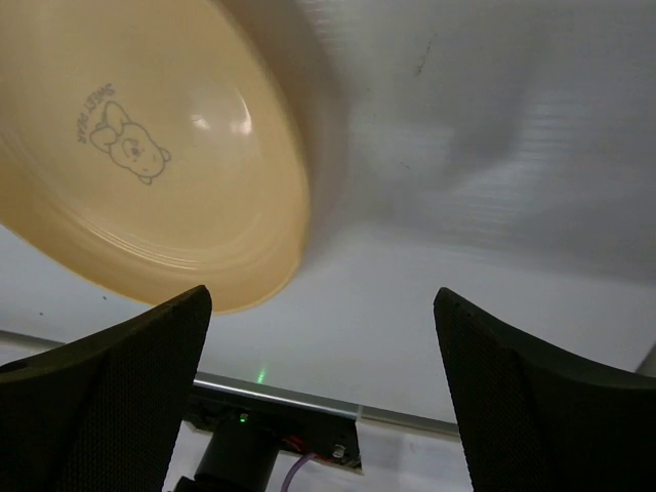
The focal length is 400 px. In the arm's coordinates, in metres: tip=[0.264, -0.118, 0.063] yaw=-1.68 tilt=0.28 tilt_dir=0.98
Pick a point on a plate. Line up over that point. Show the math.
Plate: pixel (154, 173)
Where the gripper would land: (354, 207)
Offset right in the image: about -0.103 m
Offset up in the image: about 0.005 m
Image right, in the arm's axes = (cos(yaw), sin(yaw)) = (cos(-1.68), sin(-1.68)) = (-0.109, -0.994)
Image up, in the arm's axes = (-sin(yaw), cos(yaw)) = (0.994, -0.109)
Move = offset right * image right + offset up * image up = -0.103 * (-0.109, -0.994) + 0.005 * (0.994, -0.109) = (0.016, 0.102) m
Goal = tip + move = (0.264, -0.118) + (0.016, 0.102) = (0.280, -0.016) m
Length of the move = sqrt(0.016^2 + 0.102^2) = 0.103 m
Lined up to begin with (within 0.02 m)? 0.103 >= 0.02, so no
